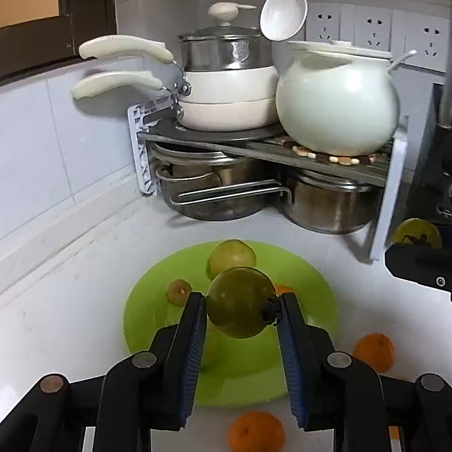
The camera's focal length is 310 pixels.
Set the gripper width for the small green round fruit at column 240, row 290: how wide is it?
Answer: 0.8 inches
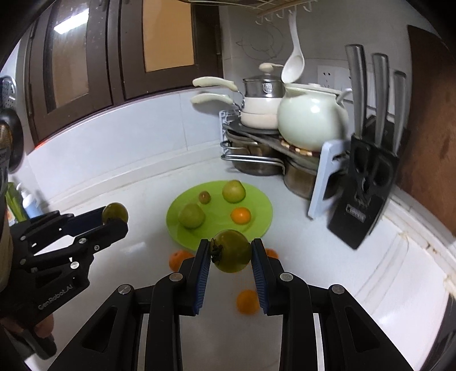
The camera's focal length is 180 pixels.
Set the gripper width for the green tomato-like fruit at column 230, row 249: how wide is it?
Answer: 1.1 inches
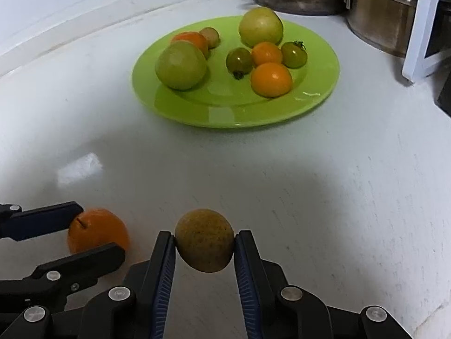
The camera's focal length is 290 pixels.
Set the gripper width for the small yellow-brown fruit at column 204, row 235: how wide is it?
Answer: 0.9 inches
